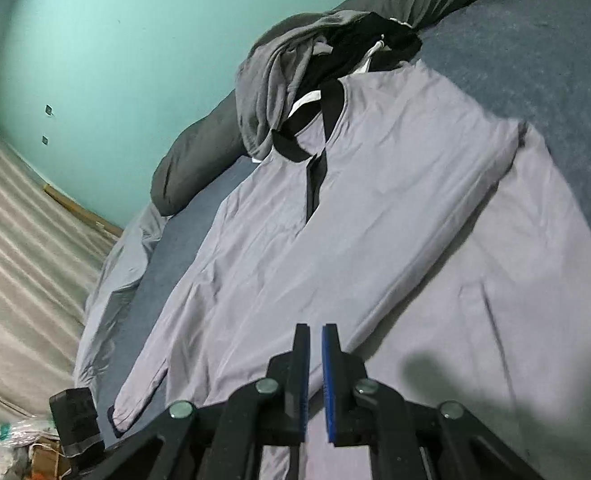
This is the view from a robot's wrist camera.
<question>Depth difference? the light grey jacket at x=382, y=222 vs. point x=415, y=432.</question>
<answer>0.170 m</answer>
<question>What's the range from the camera to point x=143, y=251?</question>
<answer>1.220 m</answer>
<question>Looking at this photo, is point x=512, y=292 or point x=129, y=232 farther from where the picture was taken?</question>
<answer>point x=129, y=232</answer>
<question>Compute the depth of point x=153, y=61 in camera coordinates.</question>
<answer>0.971 m</answer>
<question>Length of the straight line joining the light grey jacket at x=382, y=222 and point x=129, y=232?</question>
<answer>1.659 m</answer>
<question>Kindly provide the distance between point x=153, y=61 and point x=512, y=292.</question>
<answer>1.458 m</answer>
<question>What depth does the camera see point x=416, y=288 at?</question>
<answer>0.186 m</answer>
<question>depth of point x=525, y=219</question>
<answer>0.142 m</answer>
